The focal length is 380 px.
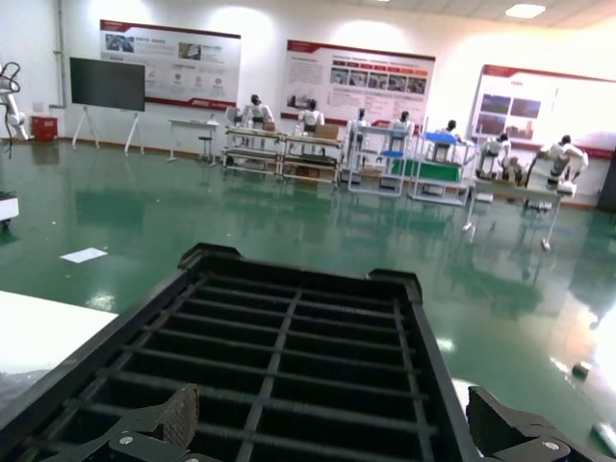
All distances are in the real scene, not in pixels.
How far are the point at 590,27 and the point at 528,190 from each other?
4.116 m

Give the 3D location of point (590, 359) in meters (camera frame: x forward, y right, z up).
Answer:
(2.142, 1.612, -0.724)

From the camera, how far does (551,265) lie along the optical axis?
396.6 centimetres

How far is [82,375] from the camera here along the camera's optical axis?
0.315 meters

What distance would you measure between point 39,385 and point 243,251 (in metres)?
2.914

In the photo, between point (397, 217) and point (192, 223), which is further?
point (397, 217)

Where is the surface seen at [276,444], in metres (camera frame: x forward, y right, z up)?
(0.282, -0.025, -0.159)

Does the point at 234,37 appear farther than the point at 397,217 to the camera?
Yes

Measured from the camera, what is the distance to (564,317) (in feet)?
8.836

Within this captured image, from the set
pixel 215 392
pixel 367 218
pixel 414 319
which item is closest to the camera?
pixel 215 392

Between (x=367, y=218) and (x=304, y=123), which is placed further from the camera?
(x=304, y=123)

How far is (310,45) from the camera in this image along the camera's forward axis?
6510mm

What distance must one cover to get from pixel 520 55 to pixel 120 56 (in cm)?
695.2

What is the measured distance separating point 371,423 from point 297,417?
6.1cm

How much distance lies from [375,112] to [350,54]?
106.9 cm

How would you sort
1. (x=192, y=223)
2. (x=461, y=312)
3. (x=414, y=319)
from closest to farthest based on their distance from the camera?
(x=414, y=319) < (x=461, y=312) < (x=192, y=223)

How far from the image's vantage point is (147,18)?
21.658 feet

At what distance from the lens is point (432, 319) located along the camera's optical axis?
2419mm

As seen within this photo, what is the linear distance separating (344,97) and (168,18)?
3.391 meters

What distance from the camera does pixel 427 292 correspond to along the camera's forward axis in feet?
9.334

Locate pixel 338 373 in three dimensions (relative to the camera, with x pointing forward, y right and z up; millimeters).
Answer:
(389, 29, -145)

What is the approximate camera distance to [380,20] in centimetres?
634.2

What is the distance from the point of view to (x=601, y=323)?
8.725 feet
